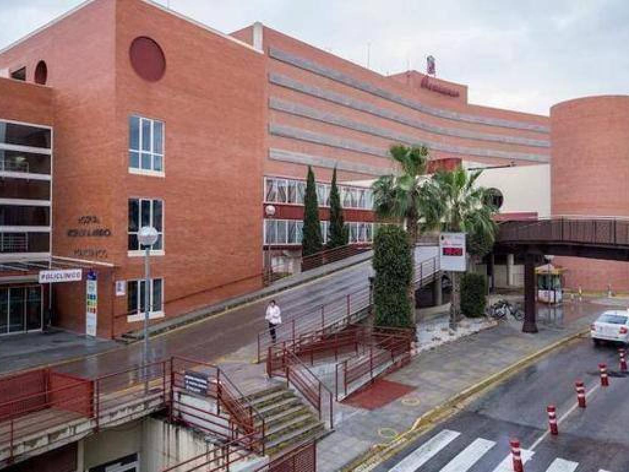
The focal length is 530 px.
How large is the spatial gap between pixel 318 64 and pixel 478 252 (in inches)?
1394

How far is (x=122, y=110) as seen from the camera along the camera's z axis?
981 inches

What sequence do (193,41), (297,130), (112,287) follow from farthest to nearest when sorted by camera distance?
(297,130), (193,41), (112,287)

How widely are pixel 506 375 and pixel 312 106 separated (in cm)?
4141

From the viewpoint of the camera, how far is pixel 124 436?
1499 centimetres

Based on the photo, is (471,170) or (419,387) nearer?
(419,387)

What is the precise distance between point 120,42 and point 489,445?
22.9 metres

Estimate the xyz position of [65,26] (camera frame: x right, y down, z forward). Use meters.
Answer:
(-12.62, -10.63, 27.19)

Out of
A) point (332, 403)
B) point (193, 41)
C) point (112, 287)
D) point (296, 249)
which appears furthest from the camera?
point (296, 249)

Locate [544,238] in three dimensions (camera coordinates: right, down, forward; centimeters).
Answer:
(1155, 14, 2599)

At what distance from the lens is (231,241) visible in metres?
30.3

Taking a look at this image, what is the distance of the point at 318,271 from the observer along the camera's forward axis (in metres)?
36.0

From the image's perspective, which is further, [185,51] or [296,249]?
[296,249]

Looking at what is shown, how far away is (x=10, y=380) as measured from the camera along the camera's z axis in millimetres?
13476

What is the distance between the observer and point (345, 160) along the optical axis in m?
60.1

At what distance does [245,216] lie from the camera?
3141 cm

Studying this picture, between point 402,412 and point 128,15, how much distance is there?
21587mm

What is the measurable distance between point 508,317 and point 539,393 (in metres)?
14.2

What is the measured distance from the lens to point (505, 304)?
3180 centimetres

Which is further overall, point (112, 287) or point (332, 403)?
point (112, 287)

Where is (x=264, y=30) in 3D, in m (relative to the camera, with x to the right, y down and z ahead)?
(-4.77, -19.86, 51.04)

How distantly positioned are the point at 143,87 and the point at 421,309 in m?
19.5

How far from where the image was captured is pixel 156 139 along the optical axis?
26633 mm
